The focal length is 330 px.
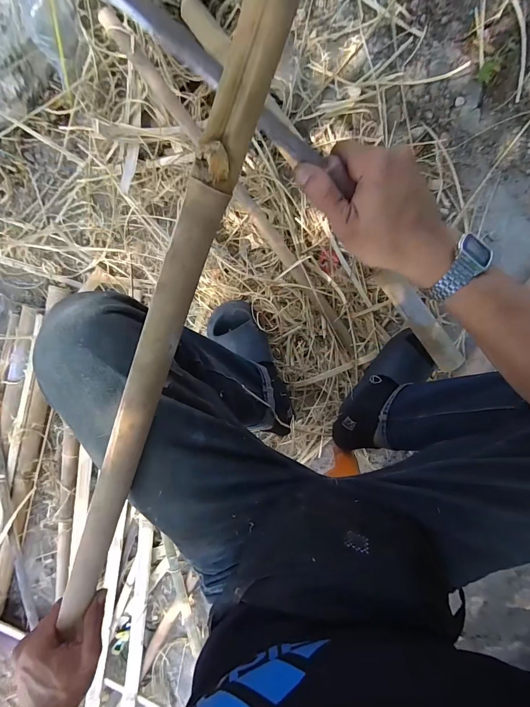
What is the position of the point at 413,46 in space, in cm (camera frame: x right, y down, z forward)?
(31.0, -63.4, 72.5)

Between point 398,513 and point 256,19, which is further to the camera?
point 398,513

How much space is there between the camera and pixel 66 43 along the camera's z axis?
0.687 m

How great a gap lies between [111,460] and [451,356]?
0.640 metres

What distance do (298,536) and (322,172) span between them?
379mm

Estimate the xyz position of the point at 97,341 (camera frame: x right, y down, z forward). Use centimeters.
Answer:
(-14.9, -0.8, 30.2)

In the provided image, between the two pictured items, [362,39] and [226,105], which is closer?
[226,105]

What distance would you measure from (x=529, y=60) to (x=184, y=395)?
1.025m

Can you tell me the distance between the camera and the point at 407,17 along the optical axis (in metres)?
0.722

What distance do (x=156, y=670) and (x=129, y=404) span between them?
3.038 ft

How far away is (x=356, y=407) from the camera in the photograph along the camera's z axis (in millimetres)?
680

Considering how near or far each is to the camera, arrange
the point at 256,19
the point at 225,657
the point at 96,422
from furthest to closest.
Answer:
the point at 225,657
the point at 96,422
the point at 256,19

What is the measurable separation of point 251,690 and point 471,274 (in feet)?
1.205

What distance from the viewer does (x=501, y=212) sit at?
75.9cm

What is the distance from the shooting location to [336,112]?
28.52 inches

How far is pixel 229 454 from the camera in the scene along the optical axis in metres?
0.394

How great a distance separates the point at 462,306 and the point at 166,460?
328 mm

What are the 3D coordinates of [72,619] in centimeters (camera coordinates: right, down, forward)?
(-21.6, 30.2, 36.5)

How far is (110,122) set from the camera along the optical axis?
2.349 ft

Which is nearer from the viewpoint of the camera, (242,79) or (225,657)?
(242,79)

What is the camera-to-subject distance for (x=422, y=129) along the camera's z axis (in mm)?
743

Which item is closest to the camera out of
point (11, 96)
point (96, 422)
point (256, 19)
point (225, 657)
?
point (256, 19)

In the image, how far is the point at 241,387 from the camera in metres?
0.533
